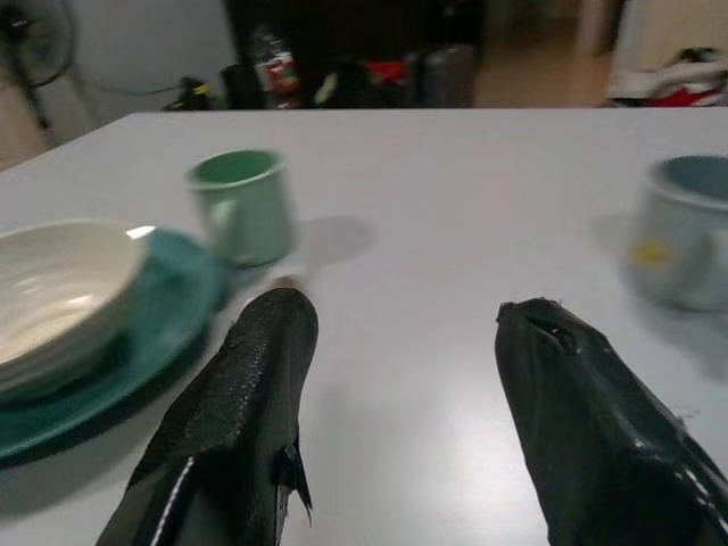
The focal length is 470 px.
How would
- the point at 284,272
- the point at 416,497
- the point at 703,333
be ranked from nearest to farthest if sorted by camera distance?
the point at 416,497 → the point at 703,333 → the point at 284,272

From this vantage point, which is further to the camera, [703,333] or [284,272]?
[284,272]

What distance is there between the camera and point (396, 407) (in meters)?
0.268

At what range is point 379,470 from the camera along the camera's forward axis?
23.7 cm

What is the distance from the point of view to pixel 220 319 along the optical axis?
0.347m

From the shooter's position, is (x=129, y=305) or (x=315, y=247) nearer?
(x=129, y=305)

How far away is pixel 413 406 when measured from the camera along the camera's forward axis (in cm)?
26.7

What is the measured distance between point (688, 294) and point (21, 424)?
0.408m

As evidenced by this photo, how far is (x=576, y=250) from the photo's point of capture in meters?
0.375

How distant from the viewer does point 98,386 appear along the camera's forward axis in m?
0.281

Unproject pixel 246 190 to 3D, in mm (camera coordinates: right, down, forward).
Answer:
(-93, -63, 355)

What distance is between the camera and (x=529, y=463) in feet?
0.265

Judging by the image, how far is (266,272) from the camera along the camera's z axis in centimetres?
39.1

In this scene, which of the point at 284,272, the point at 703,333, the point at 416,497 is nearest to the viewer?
the point at 416,497

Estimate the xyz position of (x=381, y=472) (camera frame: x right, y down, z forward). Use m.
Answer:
(0.007, 0.102, 0.236)

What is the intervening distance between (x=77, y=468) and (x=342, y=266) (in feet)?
0.735

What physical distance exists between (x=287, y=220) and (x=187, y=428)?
1.152 ft

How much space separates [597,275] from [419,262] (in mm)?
136

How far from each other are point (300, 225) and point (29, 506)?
29.0 centimetres

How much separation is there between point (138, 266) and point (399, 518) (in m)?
0.206

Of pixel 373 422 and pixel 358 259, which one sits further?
pixel 358 259

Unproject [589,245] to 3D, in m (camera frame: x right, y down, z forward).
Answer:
(0.182, -0.022, 0.379)

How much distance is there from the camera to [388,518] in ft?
0.714
